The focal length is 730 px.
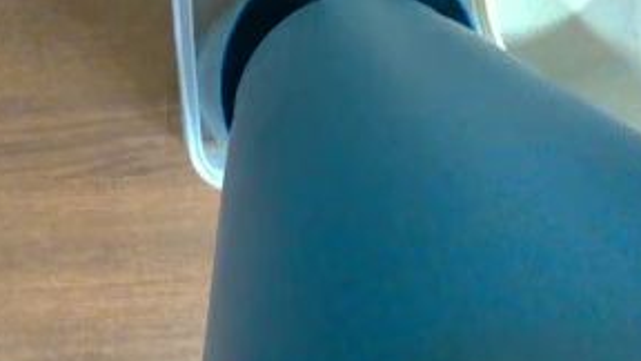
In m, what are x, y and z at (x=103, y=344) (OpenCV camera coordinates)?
(-0.122, 0.092, 0.389)

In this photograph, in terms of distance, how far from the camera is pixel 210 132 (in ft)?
1.018

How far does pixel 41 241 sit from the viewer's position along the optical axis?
37.4 cm

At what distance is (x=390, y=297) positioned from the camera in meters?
0.074

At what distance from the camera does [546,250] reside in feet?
0.241

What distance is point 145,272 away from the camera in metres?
0.394

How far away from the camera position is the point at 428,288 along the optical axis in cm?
7.2

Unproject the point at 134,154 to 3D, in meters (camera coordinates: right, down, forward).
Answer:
(-0.102, -0.014, 0.387)

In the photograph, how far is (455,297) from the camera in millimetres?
70

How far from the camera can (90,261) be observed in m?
0.383

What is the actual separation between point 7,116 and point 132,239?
0.094m

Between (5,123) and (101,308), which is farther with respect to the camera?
(101,308)

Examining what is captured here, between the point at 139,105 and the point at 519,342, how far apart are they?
1.140ft

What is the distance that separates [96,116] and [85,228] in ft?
0.200

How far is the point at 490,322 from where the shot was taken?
0.066 meters

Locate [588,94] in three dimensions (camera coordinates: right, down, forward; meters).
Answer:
(0.144, -0.046, 0.427)

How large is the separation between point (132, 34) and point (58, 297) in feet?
0.488
